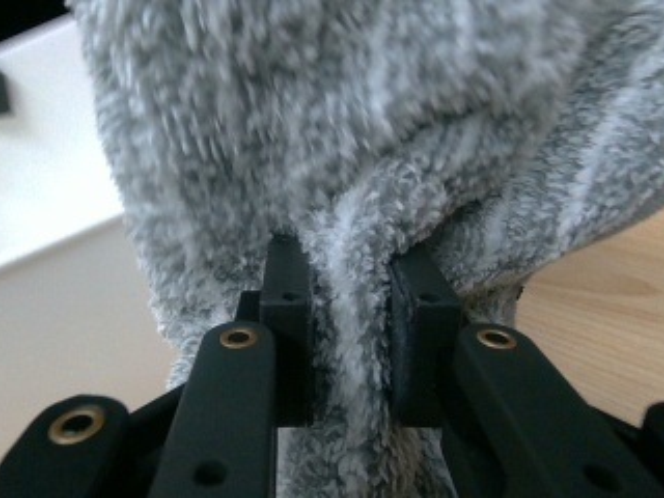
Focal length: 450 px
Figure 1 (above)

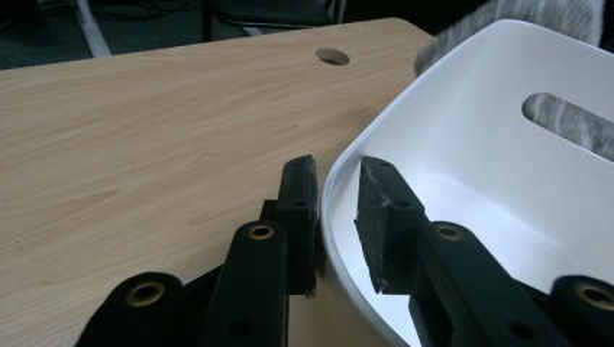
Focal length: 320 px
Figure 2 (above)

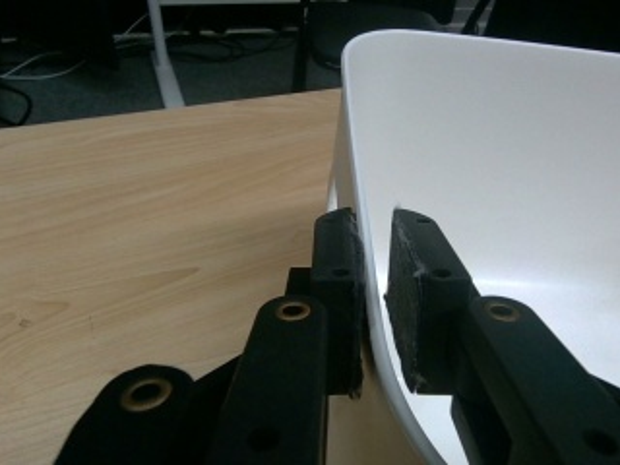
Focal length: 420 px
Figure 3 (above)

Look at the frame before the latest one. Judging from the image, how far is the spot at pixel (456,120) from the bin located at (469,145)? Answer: 2.7cm
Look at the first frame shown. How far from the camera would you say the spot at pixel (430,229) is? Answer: 9.0cm
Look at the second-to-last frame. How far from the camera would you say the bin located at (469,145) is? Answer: 25.7cm
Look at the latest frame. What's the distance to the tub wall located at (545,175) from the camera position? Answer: 23.2cm
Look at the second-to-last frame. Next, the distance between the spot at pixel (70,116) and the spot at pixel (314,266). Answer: 30.4cm
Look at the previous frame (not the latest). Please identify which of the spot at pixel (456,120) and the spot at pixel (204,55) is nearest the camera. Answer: the spot at pixel (456,120)
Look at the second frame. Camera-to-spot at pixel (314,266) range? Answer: 8.4cm
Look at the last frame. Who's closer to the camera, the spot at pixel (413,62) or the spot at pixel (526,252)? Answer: the spot at pixel (413,62)
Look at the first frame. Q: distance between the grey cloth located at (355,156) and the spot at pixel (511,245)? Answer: 3.7cm
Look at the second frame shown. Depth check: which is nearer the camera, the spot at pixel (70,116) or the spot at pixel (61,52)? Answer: the spot at pixel (70,116)
